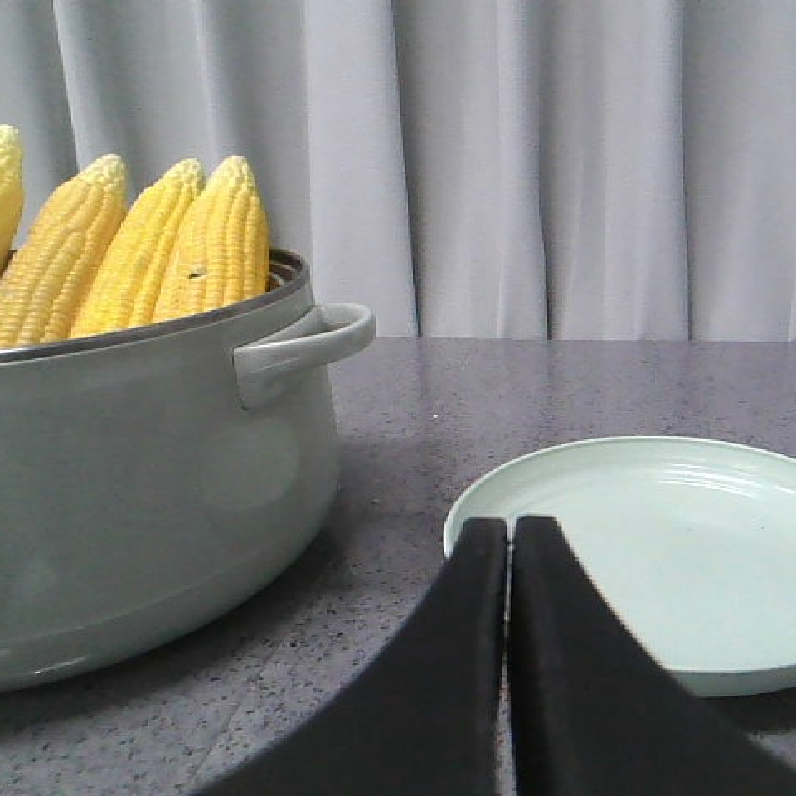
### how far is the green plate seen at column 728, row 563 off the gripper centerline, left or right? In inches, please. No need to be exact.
right by 4 inches

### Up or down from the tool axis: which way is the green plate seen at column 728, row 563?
down

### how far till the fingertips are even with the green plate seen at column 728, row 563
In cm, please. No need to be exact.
about 21 centimetres

